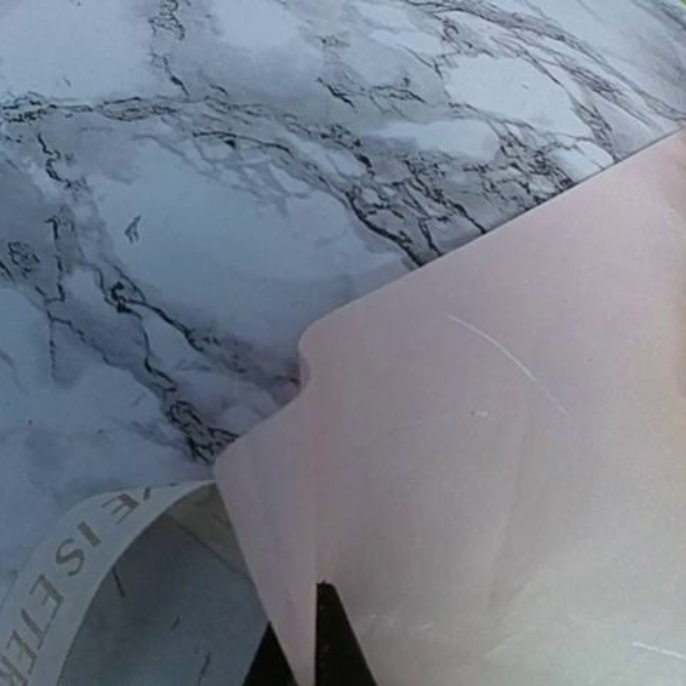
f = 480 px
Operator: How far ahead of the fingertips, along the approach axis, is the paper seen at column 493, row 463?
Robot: ~3 centimetres
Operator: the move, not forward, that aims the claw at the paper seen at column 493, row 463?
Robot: 5 centimetres right / 2 centimetres up
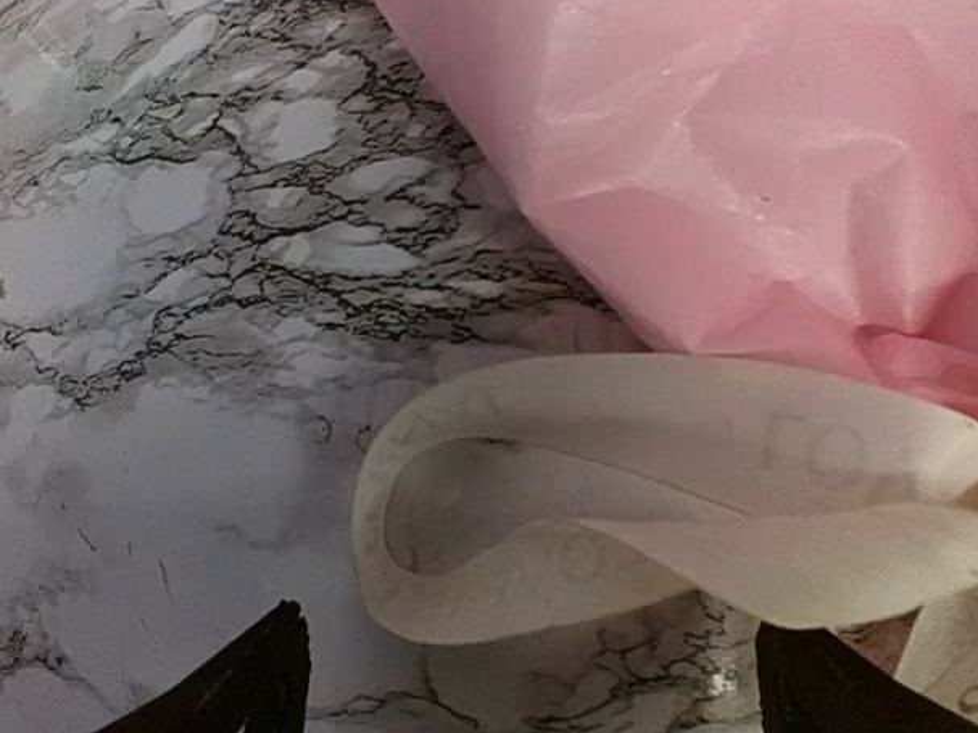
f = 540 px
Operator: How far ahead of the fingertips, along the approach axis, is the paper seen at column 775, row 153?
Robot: ~3 centimetres
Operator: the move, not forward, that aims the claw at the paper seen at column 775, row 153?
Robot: 4 centimetres right / 8 centimetres up
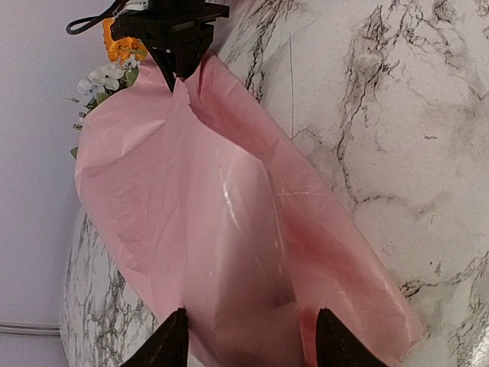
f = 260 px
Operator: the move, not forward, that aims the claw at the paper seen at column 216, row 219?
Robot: 1 centimetre left / 4 centimetres up
